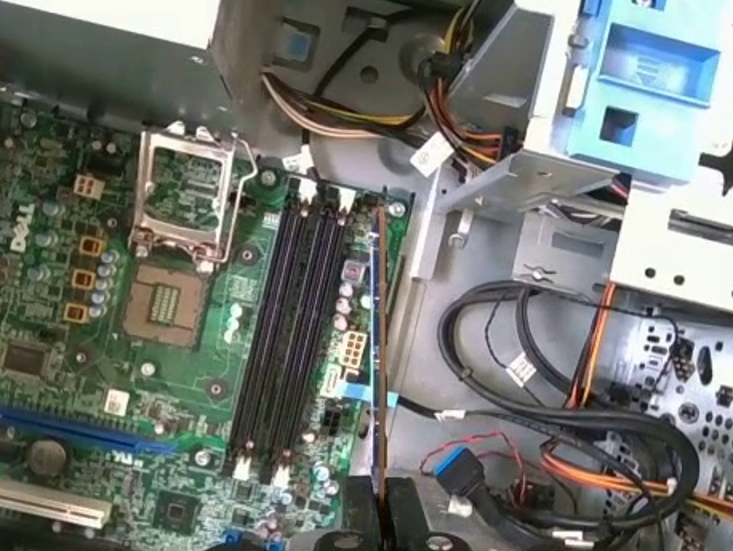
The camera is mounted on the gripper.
[request] Find which of the spot at (488, 265) and the drive cage at pixel (720, 151) lies farther from the camera.
[reply] That's the spot at (488, 265).
[request] Depth reading at the spot at (730, 260)?
[reply] About 21.5 cm.
[request] Let me know how far beyond the spot at (655, 140) the spot at (314, 24) sits along the viewing direction.
[reply] 15.5 cm more distance.
[request] What is the distance between the camera and the spot at (47, 314)?
[reply] Roughly 33.4 cm.
[request] Depth reading at the spot at (269, 497)?
[reply] Somewhere near 34.5 cm.
